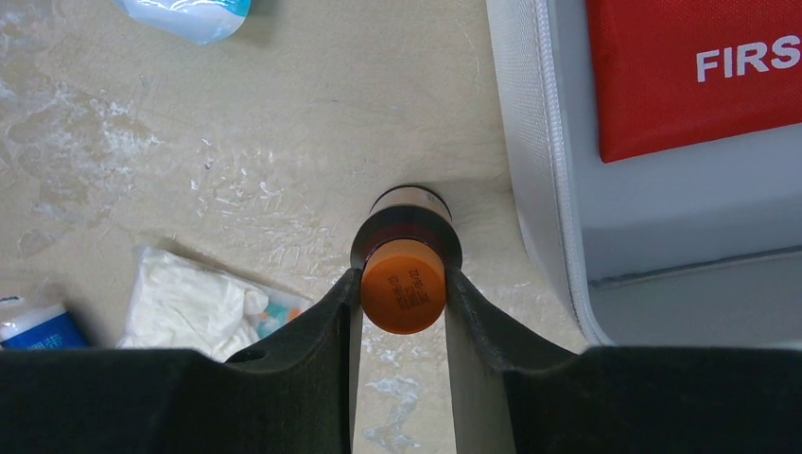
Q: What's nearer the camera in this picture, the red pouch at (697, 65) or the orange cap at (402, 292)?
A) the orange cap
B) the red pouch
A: A
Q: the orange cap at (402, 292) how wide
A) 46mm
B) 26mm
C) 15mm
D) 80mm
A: B
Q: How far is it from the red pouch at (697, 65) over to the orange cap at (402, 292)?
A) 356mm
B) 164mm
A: B
